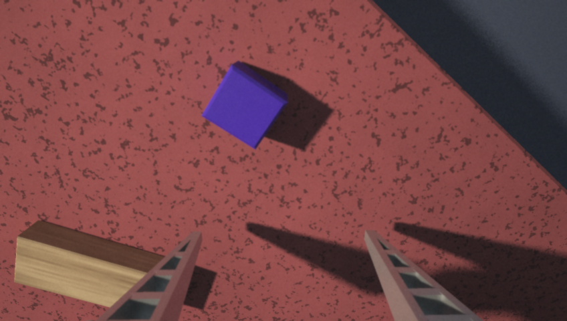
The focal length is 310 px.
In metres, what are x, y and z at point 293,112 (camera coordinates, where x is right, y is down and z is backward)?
(0.005, -0.024, -0.153)

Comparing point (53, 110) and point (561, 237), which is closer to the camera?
point (53, 110)

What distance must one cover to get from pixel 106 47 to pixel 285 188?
0.109 m

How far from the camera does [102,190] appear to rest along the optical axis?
17.0 centimetres

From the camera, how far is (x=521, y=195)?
0.559 feet

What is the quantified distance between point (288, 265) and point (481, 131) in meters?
0.129

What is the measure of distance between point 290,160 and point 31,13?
13.4 centimetres

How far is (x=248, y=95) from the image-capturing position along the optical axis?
0.418ft

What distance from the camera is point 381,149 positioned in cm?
16.0

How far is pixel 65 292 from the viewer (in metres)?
0.175

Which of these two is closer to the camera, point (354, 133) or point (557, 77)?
point (354, 133)

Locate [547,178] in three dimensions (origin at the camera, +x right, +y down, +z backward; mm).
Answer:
(141, 9, -166)

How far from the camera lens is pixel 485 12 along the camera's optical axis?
742 mm

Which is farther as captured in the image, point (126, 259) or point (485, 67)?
point (485, 67)

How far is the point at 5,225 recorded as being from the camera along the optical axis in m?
0.178

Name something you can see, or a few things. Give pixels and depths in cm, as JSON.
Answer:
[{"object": "block", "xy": [245, 104], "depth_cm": 12.9}]

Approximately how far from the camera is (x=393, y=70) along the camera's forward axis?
14.6cm

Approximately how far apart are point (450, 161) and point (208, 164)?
12.7 centimetres
